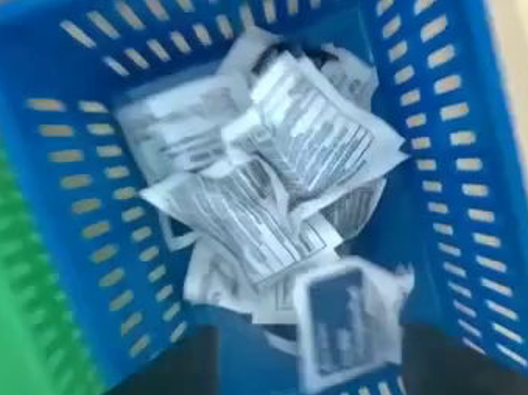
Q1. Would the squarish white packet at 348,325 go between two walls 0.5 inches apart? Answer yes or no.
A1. no

